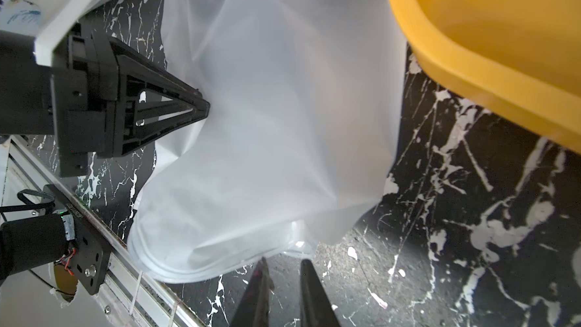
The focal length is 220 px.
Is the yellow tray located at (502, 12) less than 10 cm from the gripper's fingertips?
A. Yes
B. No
B. No
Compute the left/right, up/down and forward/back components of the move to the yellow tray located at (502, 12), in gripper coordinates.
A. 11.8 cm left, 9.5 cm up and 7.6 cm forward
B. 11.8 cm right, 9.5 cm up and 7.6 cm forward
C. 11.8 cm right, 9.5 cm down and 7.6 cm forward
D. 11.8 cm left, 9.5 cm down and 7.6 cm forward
B. 11.8 cm right, 9.5 cm up and 7.6 cm forward
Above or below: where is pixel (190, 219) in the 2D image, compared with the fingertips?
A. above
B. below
A. above
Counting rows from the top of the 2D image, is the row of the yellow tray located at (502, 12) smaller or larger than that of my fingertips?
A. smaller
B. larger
A. smaller
